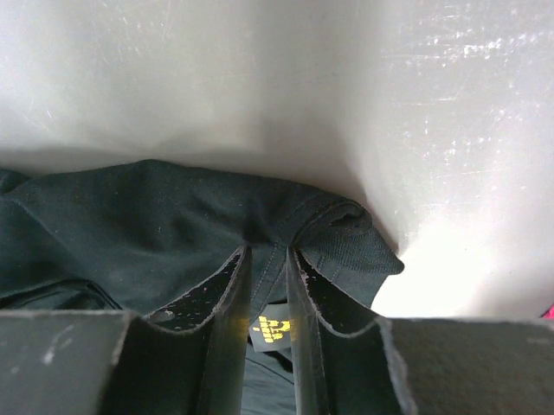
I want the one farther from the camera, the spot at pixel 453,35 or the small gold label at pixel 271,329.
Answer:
the small gold label at pixel 271,329
